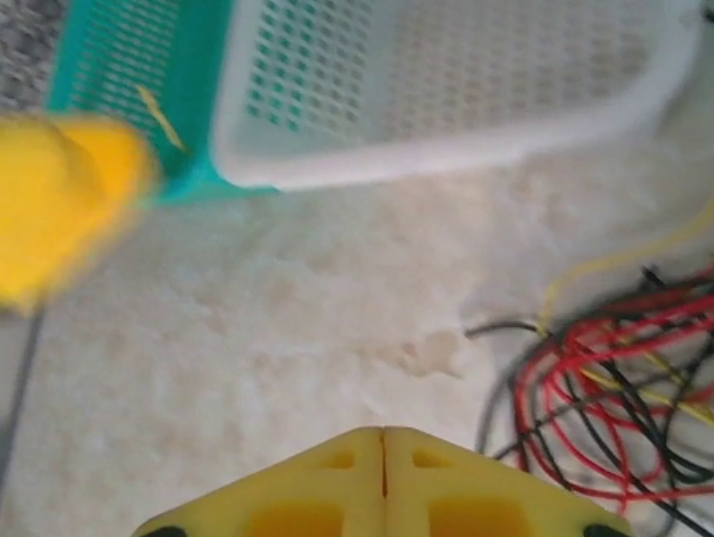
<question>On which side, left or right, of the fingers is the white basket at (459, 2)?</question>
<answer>right</answer>
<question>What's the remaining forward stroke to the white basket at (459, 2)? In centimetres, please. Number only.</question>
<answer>36.2</answer>
